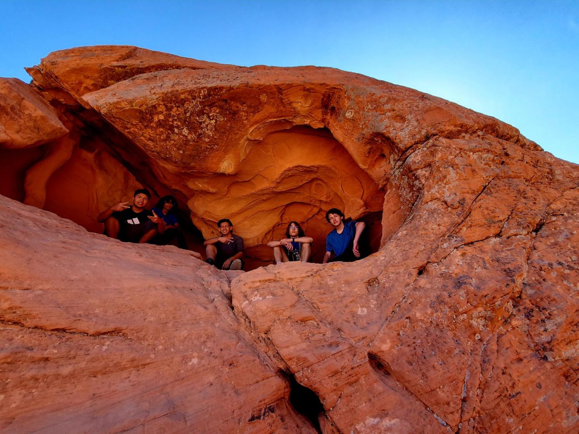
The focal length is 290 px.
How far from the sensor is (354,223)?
5270mm

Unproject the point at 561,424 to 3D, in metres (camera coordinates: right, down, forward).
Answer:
(1.92, 1.46, 2.03)

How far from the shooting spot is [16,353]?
180cm

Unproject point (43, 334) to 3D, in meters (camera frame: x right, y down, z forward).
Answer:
(-1.68, 0.80, 1.96)

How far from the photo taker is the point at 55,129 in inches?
174

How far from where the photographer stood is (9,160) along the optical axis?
4621mm

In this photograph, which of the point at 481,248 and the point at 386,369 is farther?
the point at 481,248

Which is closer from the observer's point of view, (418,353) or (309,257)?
(418,353)

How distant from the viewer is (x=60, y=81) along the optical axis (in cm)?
494

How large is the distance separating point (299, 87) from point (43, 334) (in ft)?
13.4

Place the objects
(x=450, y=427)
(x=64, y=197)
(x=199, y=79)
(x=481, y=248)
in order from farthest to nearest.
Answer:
(x=64, y=197) → (x=199, y=79) → (x=481, y=248) → (x=450, y=427)

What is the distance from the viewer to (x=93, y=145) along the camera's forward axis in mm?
5828

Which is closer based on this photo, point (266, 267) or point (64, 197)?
point (266, 267)

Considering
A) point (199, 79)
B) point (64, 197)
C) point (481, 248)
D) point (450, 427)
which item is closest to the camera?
point (450, 427)

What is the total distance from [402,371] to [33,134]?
561 centimetres

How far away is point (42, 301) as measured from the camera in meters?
2.10

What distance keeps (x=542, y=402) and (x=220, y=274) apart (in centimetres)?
308

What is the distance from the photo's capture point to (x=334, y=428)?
2031 mm

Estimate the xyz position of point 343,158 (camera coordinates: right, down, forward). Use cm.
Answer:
(99, -107, 527)

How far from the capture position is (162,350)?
7.01 ft

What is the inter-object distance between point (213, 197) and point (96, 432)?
14.7 ft

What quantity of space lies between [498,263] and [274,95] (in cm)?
359

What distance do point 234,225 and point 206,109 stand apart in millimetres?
2530
